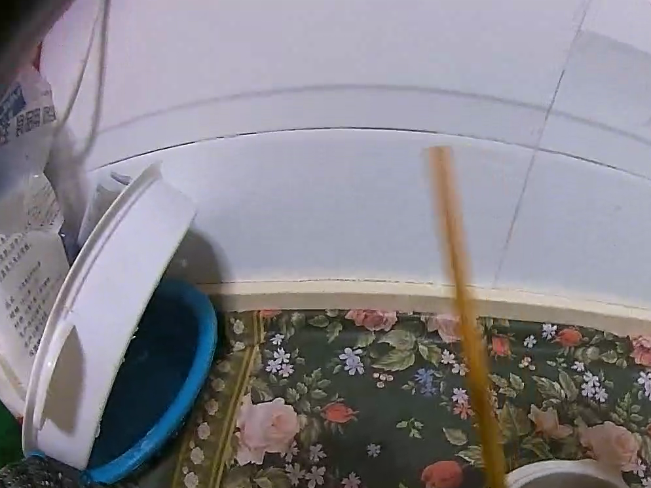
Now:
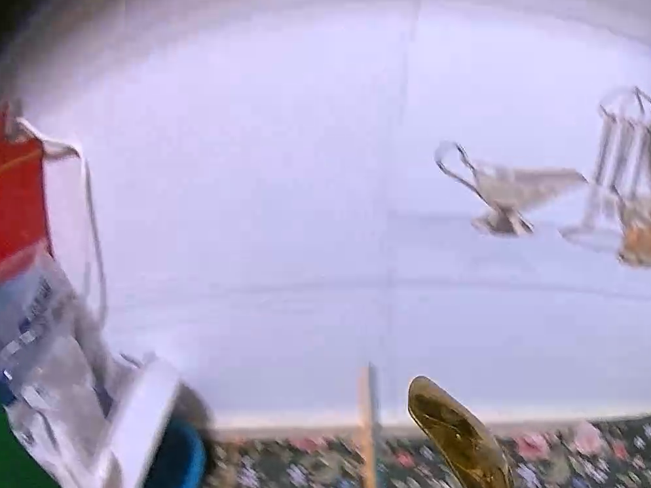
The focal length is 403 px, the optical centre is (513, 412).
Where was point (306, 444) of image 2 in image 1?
[368, 318]
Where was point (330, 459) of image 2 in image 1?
[400, 340]
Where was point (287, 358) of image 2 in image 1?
[366, 192]
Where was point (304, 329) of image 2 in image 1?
[403, 151]
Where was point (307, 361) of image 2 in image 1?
[395, 199]
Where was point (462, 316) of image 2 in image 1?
[621, 177]
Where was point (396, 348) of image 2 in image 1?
[527, 198]
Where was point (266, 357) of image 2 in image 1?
[333, 189]
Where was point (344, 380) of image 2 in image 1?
[441, 233]
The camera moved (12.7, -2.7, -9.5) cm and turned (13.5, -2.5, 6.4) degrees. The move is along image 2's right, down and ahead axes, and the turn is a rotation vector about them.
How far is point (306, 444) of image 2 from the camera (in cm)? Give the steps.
Same point in image 1: (368, 318)
Lens distortion: too large to triangulate
Depth by eye ~ 41.8 cm
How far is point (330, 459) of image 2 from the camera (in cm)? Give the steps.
Same point in image 1: (400, 340)
Lens distortion: too large to triangulate
Depth by eye ~ 42.8 cm
